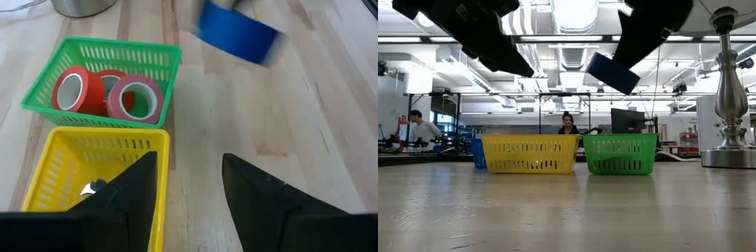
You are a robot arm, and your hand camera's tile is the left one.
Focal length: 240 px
Measure how far the green basket seen at (x=152, y=52) is from the gripper's fingertips. (in cm) A rough figure will do. Answer: 20
Check whether the yellow basket seen at (x=56, y=170) lies right of the TCP. Answer: nope
How deep is the yellow basket seen at (x=56, y=170) relative to the fingertips, in the gripper's pointing direction in cm? A rough figure will do. Answer: 10
